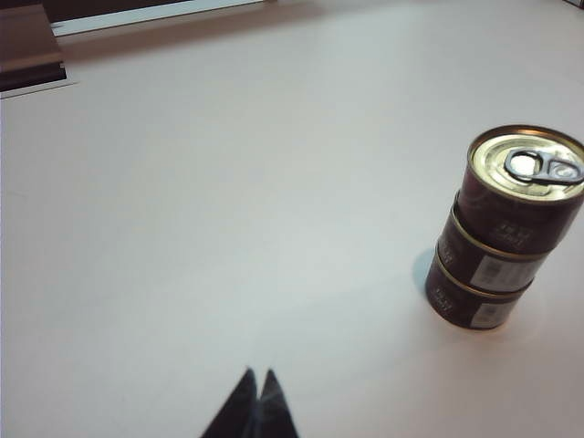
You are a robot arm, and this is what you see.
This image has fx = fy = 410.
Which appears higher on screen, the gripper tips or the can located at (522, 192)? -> the can located at (522, 192)
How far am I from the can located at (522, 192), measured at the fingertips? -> about 14.2 cm
